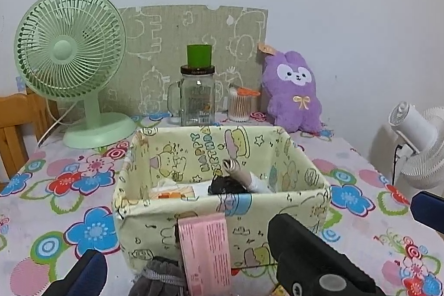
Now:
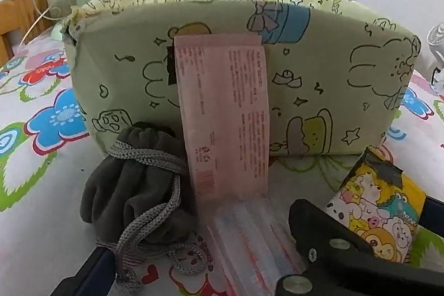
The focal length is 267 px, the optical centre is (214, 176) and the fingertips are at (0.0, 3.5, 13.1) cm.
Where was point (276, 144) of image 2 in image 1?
[238, 262]
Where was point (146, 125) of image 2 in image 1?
[163, 259]
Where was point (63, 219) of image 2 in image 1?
out of view
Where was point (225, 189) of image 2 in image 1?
[207, 293]
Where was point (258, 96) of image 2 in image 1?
[223, 246]
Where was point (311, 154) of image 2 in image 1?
[263, 265]
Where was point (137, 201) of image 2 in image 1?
out of view
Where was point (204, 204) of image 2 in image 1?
out of view
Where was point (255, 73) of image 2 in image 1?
[221, 234]
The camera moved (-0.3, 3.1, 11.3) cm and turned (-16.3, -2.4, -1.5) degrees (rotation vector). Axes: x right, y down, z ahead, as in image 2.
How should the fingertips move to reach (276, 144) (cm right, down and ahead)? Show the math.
Match in image 1: (238, 262)
Lens distortion: too large to triangulate
Depth by eye ≈ 15.9 cm
Right of the camera = (x − centre x) × depth / focal length = (276 − 214) × 15.9 / 267 = 3.7 cm
Down from the camera = (y − centre y) × depth / focal length = (144 − 176) × 15.9 / 267 = -1.9 cm
Offset = (right, down, depth) − fingertips = (3.7, -1.9, 15.9) − (0.0, 3.5, 13.1) = (3.7, -5.4, 2.8) cm
Between the fingers? no
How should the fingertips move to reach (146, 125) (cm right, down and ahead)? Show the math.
Match in image 1: (163, 259)
Lens distortion: too large to triangulate
Depth by eye ≈ 13.1 cm
Right of the camera = (x − centre x) × depth / focal length = (146 − 214) × 13.1 / 267 = -3.3 cm
Down from the camera = (y − centre y) × depth / focal length = (125 − 176) × 13.1 / 267 = -2.5 cm
Offset = (right, down, depth) − fingertips = (-3.3, -2.5, 13.1) − (0.0, 3.5, 13.1) = (-3.3, -6.0, 0.0) cm
Between the fingers? no
